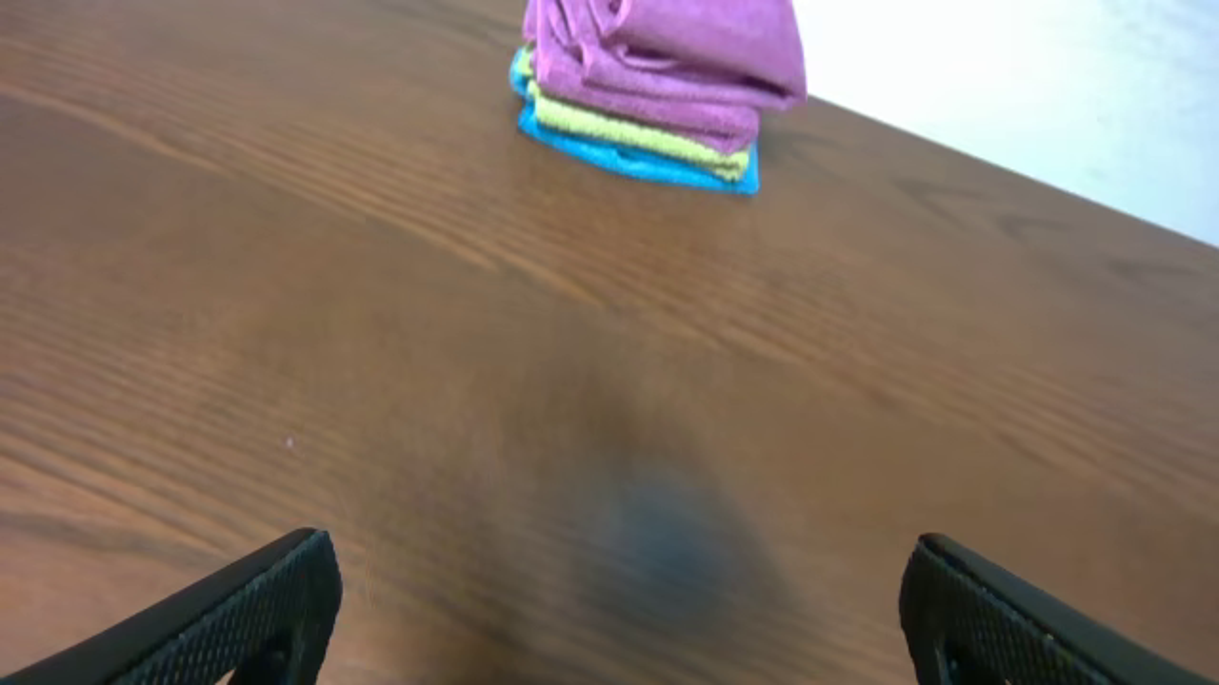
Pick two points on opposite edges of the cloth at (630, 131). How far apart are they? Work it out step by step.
Actual size ≈ 17.0 cm
Endpoints: (512, 77), (735, 180)
Size in pixels = √((735 − 512)² + (180 − 77)²) = 246 px
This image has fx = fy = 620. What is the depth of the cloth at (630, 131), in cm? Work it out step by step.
Distance = focal length × actual size / size in pixels = 620 × 17.0 / 246 = 42.8 cm
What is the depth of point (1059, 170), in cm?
59.4
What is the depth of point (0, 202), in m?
0.290
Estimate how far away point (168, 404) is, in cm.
25.0
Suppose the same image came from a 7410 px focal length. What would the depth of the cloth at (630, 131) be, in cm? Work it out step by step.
Distance = focal length × actual size / size in pixels = 7410 × 17.0 / 246 = 512.1 cm
